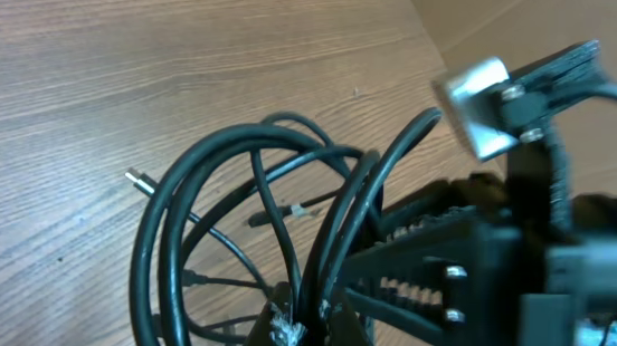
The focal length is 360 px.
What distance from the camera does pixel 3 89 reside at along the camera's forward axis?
34.7cm

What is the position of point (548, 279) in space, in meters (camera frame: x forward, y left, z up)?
(0.134, -0.091, -0.040)

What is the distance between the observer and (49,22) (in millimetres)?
388

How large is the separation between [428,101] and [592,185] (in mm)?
387

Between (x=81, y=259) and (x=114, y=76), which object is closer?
(x=81, y=259)

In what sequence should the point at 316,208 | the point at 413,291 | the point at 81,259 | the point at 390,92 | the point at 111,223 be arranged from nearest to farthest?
the point at 413,291 → the point at 81,259 → the point at 111,223 → the point at 316,208 → the point at 390,92

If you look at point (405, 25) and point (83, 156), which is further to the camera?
point (405, 25)

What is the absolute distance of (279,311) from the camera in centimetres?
7.5

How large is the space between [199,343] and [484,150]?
13.47 inches

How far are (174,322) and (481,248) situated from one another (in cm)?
11.7

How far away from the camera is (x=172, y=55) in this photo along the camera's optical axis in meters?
0.459

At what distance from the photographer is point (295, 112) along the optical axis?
0.544 metres

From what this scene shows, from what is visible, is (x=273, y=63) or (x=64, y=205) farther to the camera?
(x=273, y=63)

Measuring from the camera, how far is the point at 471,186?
19.3cm

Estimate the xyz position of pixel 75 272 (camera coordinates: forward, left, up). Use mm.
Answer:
(332, 212, -91)

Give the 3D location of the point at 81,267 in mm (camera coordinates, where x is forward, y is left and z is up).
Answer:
(336, 209, -87)

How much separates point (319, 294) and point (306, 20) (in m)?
0.606

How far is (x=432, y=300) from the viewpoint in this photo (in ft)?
0.567

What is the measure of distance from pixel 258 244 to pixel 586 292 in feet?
1.126

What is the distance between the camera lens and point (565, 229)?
14.1 cm

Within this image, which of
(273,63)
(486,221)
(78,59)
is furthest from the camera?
(273,63)

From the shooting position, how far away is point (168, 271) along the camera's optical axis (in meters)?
0.106

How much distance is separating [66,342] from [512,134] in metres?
0.372
